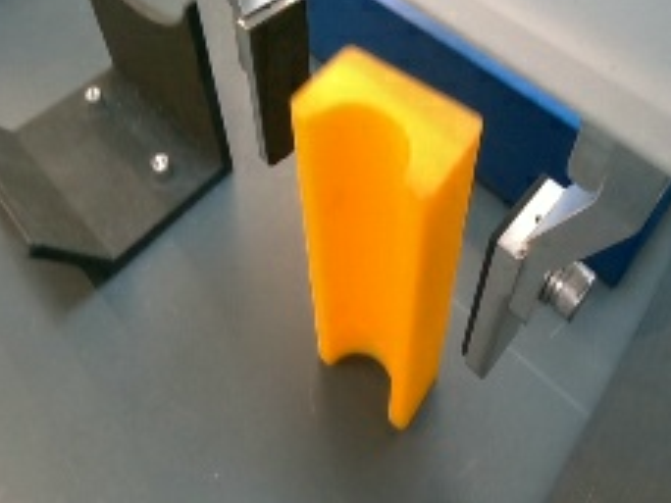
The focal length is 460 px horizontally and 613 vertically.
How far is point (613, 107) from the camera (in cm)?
6.9
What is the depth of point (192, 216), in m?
0.25
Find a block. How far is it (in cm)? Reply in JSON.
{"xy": [384, 160], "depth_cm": 13.7}
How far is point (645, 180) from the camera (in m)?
0.08
